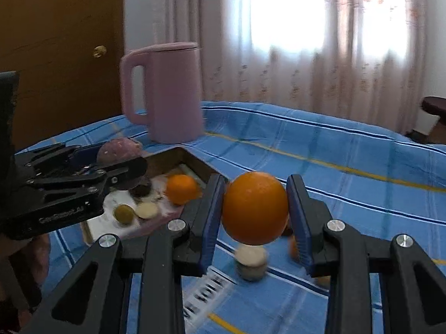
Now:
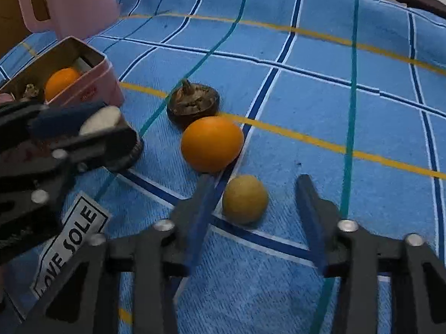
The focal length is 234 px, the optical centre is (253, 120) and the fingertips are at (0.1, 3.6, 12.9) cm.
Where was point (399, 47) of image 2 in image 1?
[420, 178]
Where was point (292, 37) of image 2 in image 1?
[348, 175]
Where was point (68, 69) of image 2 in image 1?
[184, 175]
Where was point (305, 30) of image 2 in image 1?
[357, 170]
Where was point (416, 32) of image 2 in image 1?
[433, 165]
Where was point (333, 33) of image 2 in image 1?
[375, 172]
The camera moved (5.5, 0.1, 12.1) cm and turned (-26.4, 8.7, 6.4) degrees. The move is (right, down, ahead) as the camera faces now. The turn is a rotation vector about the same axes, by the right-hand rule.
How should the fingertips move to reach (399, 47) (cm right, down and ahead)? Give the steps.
Match in image 1: (420, 178)
Lens distortion: too large to triangulate
Depth by eye ≈ 23.5 cm
Right of the camera ≈ 17.8 cm
Down from the camera ≈ -8.9 cm
From the fingertips = (right, down, depth) - fingertips = (17.8, -8.9, 23.5) - (0.1, 3.6, 12.9) = (17.7, -12.5, 10.6) cm
If I closed now, would that point be between the fingertips? no
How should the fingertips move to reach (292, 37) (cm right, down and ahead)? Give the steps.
Match in image 1: (348, 175)
Lens distortion: too large to triangulate
Depth by eye ≈ 26.9 cm
Right of the camera ≈ 4.8 cm
Down from the camera ≈ -10.1 cm
From the fingertips = (right, down, depth) - fingertips = (4.8, -10.1, 26.9) - (0.1, 3.6, 12.9) = (4.7, -13.7, 14.0) cm
If I closed now, would that point be between the fingertips? no
